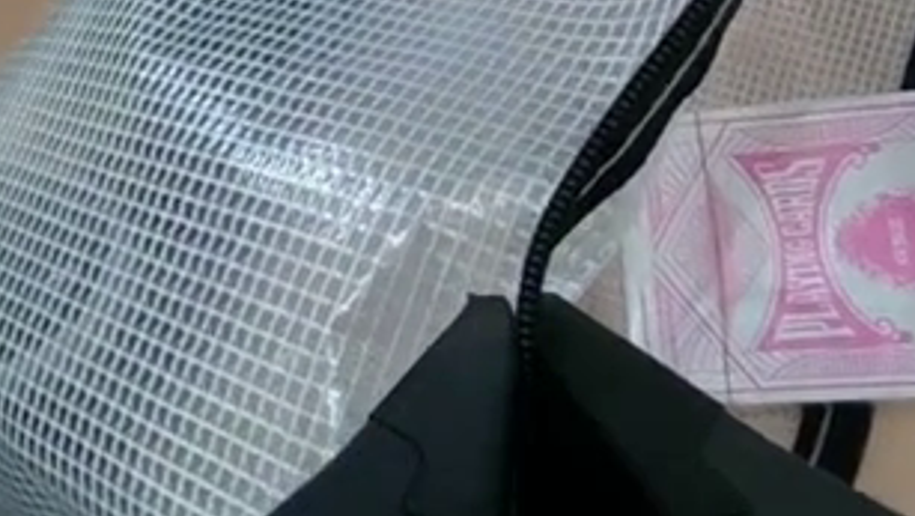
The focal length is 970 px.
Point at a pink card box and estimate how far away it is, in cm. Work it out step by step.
Pixel: (850, 258)
Edges: (850, 100), (871, 397)
Size in the image = sqrt((871 - 850)^2 + (397 - 100)^2) = 298 px
Physical size: about 7.0 cm
Distance from the camera = focal length * physical size / size in the image = 970 * 7.0 / 298 = 22.8 cm
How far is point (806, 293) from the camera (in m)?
0.22
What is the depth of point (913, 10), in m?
0.23
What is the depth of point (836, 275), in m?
0.22
